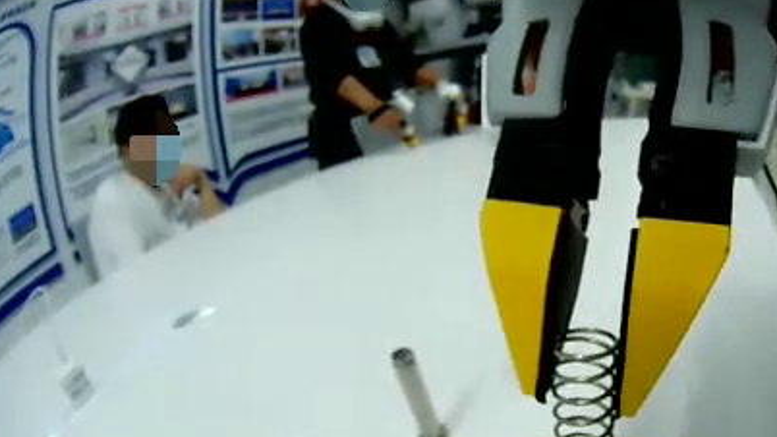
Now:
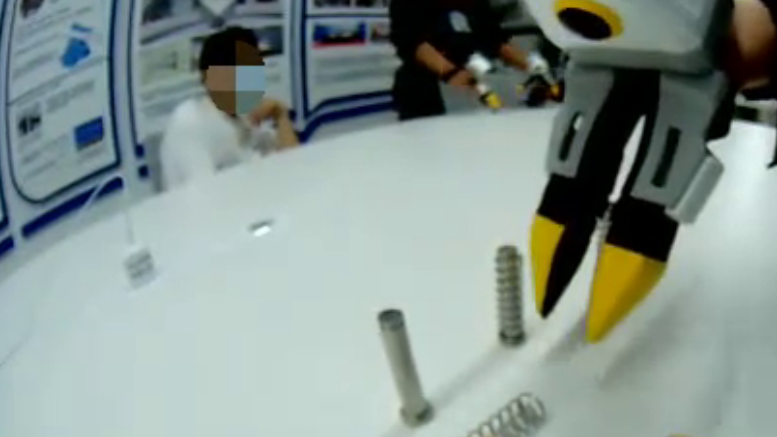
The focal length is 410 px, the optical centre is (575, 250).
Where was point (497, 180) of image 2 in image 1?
[412, 232]
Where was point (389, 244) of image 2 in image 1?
[304, 331]
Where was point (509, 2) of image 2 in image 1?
[417, 29]
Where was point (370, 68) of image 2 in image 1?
[285, 116]
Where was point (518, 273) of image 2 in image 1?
[419, 377]
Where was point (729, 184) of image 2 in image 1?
hidden
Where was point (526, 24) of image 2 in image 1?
[438, 47]
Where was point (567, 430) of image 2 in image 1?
out of view
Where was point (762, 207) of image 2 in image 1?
hidden
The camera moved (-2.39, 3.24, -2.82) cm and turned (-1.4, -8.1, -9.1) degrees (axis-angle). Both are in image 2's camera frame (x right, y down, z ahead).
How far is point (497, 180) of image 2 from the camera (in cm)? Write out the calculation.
Same point in image 1: (412, 232)
Lens distortion: too large to triangulate
Depth by eye ≈ 53.9 cm
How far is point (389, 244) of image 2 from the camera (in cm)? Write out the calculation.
Same point in image 1: (304, 331)
Lens distortion: too large to triangulate
Depth by eye ≈ 34.6 cm
